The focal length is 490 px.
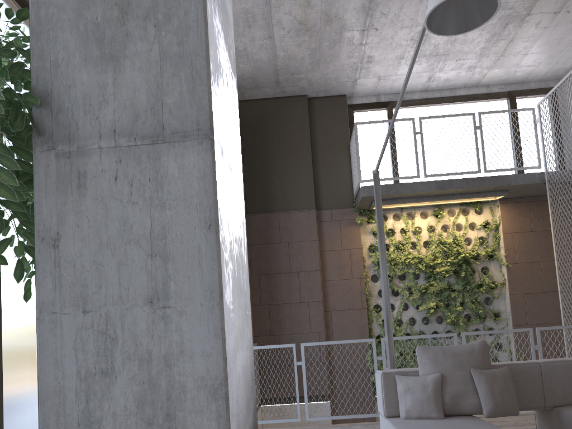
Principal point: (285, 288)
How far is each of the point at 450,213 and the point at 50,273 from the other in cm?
821

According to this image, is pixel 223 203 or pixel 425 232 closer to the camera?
pixel 223 203

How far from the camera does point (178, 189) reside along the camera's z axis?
3.48ft

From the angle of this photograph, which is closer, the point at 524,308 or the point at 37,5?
the point at 37,5

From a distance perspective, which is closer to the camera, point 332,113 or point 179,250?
point 179,250

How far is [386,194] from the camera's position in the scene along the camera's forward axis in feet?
24.0

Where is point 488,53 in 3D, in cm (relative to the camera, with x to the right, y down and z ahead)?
(306, -354, 740)

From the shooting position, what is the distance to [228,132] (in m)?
1.30

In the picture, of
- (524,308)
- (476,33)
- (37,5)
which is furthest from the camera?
(524,308)

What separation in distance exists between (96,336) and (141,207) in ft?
0.96

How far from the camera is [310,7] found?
6.06 meters

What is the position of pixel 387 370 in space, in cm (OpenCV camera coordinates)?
(84, 68, 406)

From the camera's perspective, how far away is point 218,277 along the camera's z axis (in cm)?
104

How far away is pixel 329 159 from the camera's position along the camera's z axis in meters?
8.31

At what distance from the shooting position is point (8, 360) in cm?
387

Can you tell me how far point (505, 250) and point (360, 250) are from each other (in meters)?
2.35

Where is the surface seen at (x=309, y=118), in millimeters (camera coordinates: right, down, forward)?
(406, -2912, 8382)

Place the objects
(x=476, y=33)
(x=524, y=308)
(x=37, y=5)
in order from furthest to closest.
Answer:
1. (x=524, y=308)
2. (x=476, y=33)
3. (x=37, y=5)

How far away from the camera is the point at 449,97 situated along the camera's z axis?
333 inches

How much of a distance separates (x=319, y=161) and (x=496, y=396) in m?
5.69

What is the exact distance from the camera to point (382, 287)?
488cm

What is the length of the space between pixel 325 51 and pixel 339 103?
1408 mm

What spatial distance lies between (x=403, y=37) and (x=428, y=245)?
10.5 feet
